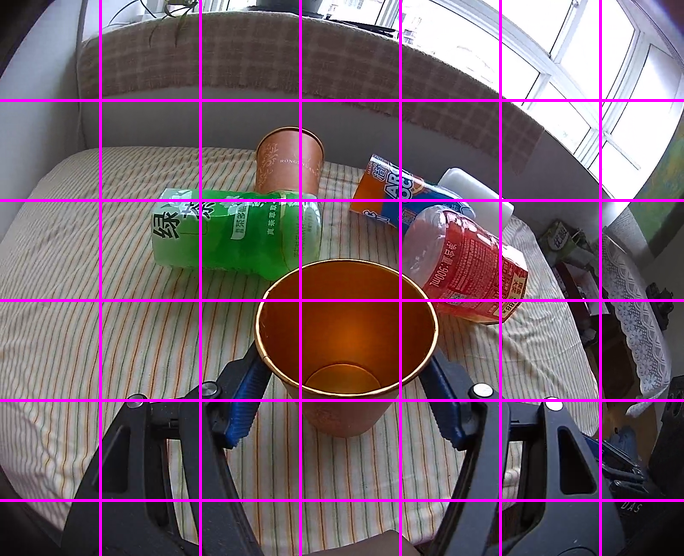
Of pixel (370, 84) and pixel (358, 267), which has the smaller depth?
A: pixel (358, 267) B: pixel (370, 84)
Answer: A
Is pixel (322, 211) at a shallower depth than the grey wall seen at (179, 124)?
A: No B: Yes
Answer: B
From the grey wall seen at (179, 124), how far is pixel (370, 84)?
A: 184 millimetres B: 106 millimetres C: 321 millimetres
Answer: C
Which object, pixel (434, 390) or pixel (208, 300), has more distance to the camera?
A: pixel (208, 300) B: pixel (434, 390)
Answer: A
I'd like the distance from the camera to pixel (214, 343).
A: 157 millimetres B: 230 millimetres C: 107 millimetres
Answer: A
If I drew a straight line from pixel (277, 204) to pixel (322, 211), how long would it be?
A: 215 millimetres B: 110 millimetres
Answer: B
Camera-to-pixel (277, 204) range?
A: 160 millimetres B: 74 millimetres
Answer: A
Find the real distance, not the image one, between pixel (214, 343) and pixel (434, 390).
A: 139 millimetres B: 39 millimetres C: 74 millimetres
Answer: A
